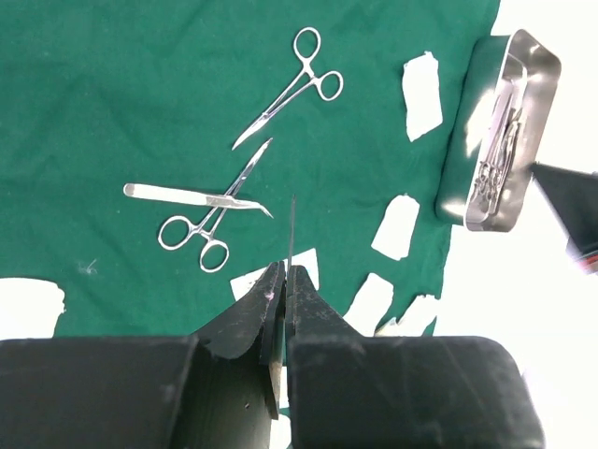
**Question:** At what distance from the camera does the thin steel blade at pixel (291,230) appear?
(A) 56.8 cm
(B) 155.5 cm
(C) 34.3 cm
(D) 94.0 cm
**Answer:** C

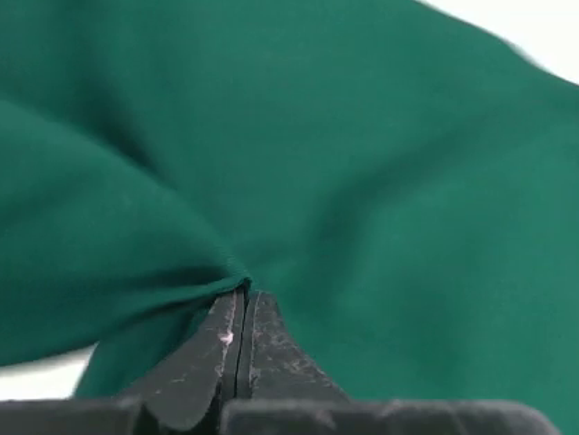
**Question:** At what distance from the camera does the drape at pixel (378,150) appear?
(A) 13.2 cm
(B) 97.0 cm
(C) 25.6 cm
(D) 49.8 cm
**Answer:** C

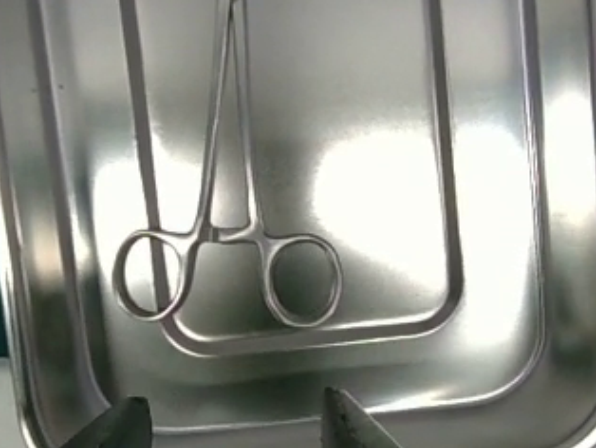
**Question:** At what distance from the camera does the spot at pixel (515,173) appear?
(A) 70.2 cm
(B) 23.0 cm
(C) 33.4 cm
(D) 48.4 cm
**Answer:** B

